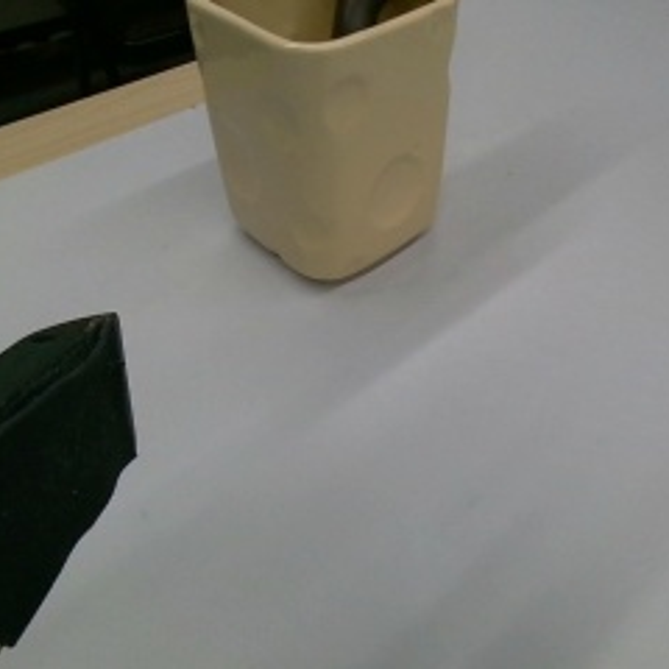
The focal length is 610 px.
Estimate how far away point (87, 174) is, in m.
0.331
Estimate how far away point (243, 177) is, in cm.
26.0
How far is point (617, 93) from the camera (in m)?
0.403
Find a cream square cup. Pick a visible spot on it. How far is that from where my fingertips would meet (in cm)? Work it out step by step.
Where the fingertips would meet: pixel (436, 375), depth ≈ 11.4 cm
Cream square cup: pixel (330, 104), depth ≈ 20.5 cm
Ahead = object depth − fingertip depth = 20.5 − 11.4 = 9.1 cm
Right of the fingertips ≈ -2.8 cm
Down from the fingertips ≈ -8.6 cm
Distance = √(ahead² + right² + down²) = √(9.1² + (-2.8)² + (-8.6)²) = 12.8 cm
